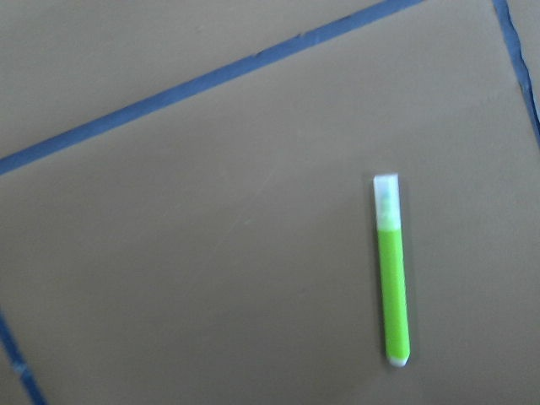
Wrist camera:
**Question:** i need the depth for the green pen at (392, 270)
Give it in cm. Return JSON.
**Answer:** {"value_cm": 26.3}

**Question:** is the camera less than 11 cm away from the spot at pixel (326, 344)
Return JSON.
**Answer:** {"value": false}

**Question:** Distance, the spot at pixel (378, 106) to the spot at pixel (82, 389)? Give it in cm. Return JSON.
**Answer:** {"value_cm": 28.2}

